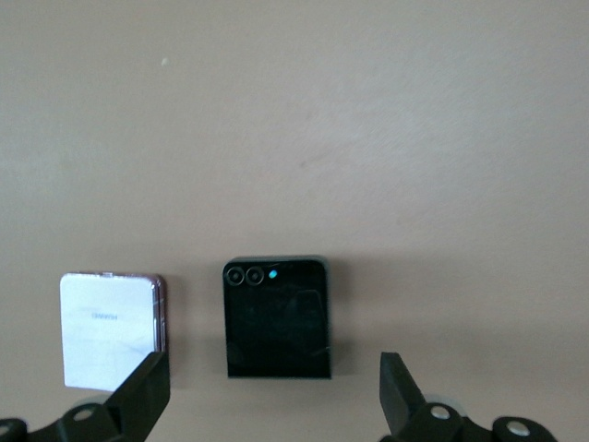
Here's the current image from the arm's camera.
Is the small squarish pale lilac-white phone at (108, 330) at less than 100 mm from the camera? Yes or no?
no
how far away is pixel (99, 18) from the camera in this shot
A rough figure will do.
255 mm
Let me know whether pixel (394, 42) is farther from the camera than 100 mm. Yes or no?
yes
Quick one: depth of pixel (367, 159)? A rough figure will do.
238 mm
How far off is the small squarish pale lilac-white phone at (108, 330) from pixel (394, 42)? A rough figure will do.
276 mm
